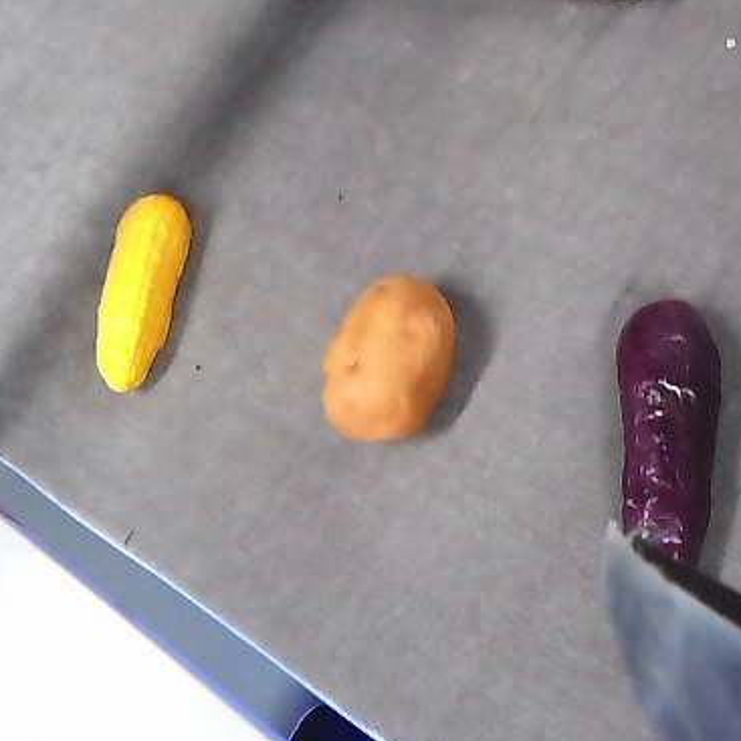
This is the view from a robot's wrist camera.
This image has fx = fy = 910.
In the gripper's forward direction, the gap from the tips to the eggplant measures 26 centimeters.
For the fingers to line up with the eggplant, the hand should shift 16 centimeters right.
